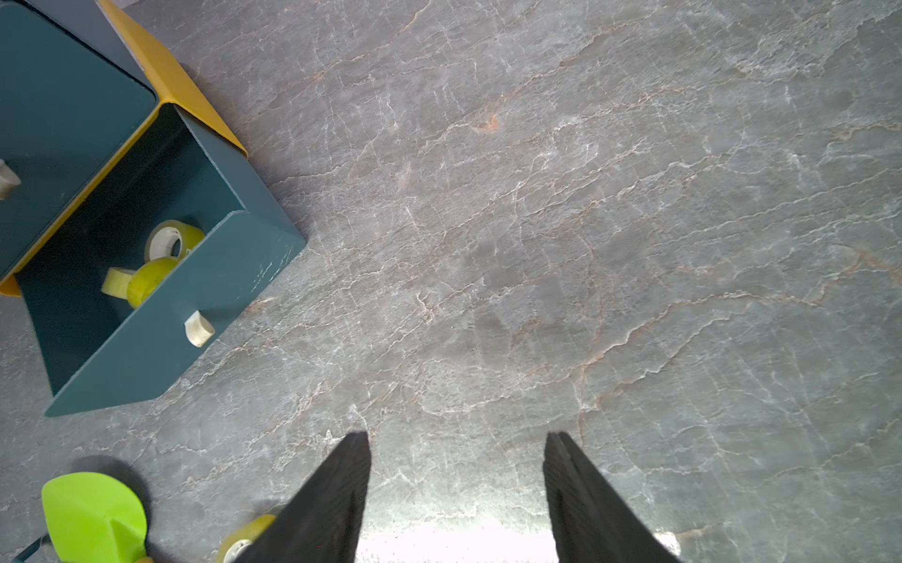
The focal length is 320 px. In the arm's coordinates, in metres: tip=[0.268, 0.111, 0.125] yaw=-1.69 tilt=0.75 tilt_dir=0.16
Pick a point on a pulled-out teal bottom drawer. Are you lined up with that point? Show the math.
Pulled-out teal bottom drawer: at (117, 353)
Going straight down, the gripper lands at: (497, 404)
Gap right in the picture ≈ -0.248 m
Gap up in the picture ≈ 0.028 m
Picture right, in the arm's axes = (cos(yaw), sin(yaw)) = (cos(-1.69), sin(-1.69)) = (-0.119, -0.993)
Picture up, in the arm's axes = (-sin(yaw), cos(yaw)) = (0.993, -0.119)
Move = gap right * picture right + gap up * picture up = -0.248 * (-0.119, -0.993) + 0.028 * (0.993, -0.119) = (0.057, 0.243) m
New position = tip + move = (0.268, 0.111) + (0.057, 0.243) = (0.325, 0.354) m
Length of the move = sqrt(0.057^2 + 0.243^2) = 0.250 m
Lined up (within 0.02 m)? 0.250 >= 0.02, so no
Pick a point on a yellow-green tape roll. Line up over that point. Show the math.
Yellow-green tape roll: at (155, 270)
Going straight down, the gripper lands at: (497, 404)
Gap right in the picture ≈ -0.251 m
Gap up in the picture ≈ 0.085 m
Picture right, in the arm's axes = (cos(yaw), sin(yaw)) = (cos(-1.69), sin(-1.69)) = (-0.119, -0.993)
Picture up, in the arm's axes = (-sin(yaw), cos(yaw)) = (0.993, -0.119)
Move = gap right * picture right + gap up * picture up = -0.251 * (-0.119, -0.993) + 0.085 * (0.993, -0.119) = (0.114, 0.239) m
New position = tip + move = (0.268, 0.111) + (0.114, 0.239) = (0.382, 0.350) m
Length of the move = sqrt(0.114^2 + 0.239^2) = 0.265 m
Already lined up (within 0.02 m)? 0.265 >= 0.02, so no
